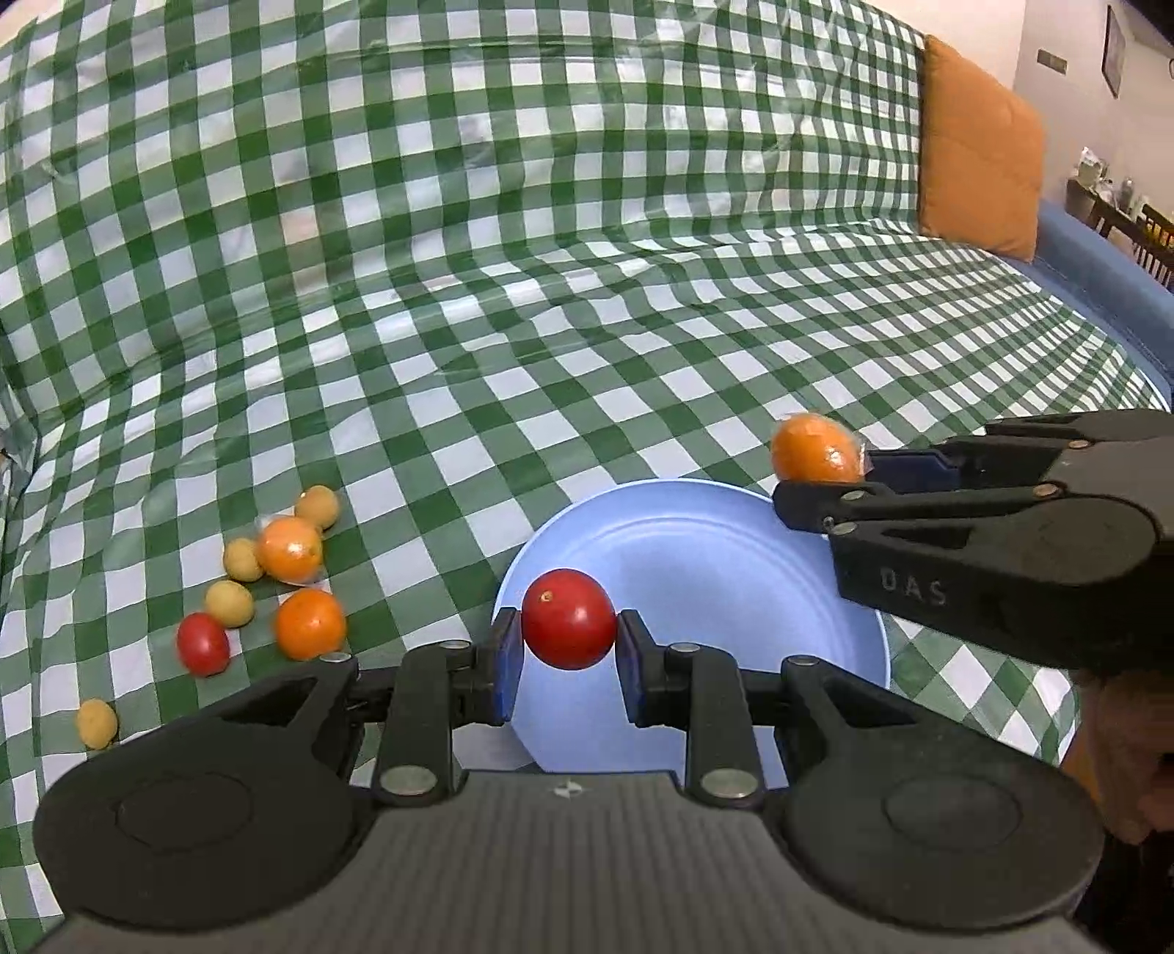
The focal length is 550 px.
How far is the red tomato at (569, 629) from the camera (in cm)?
15.6
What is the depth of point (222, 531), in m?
0.30
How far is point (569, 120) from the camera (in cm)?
47.8
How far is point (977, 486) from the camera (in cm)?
16.0
